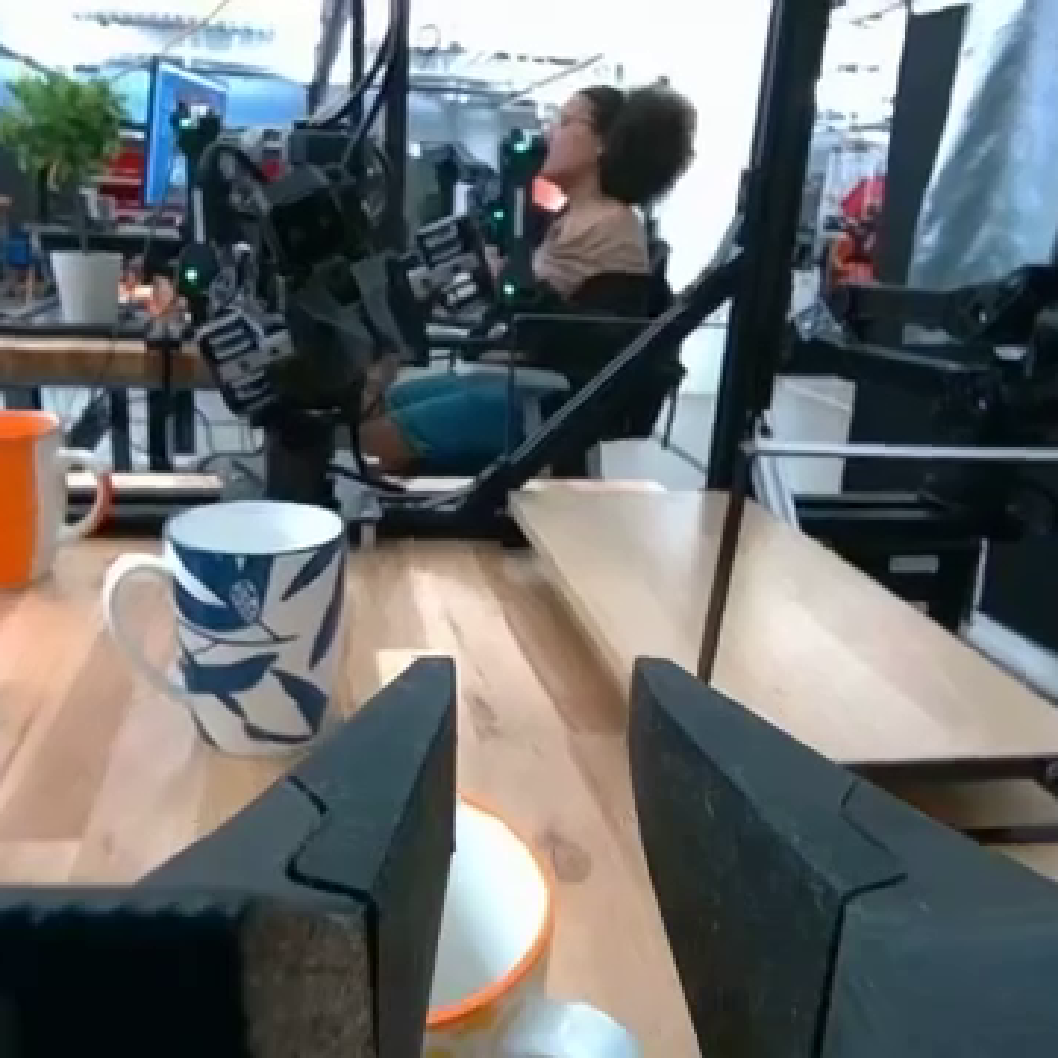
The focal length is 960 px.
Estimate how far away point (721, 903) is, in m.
0.08
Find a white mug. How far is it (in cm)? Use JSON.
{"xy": [471, 1009], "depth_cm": 18.0}
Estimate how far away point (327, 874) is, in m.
0.06
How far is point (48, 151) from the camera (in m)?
1.74
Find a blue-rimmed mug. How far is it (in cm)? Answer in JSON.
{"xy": [248, 562], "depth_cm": 41.3}
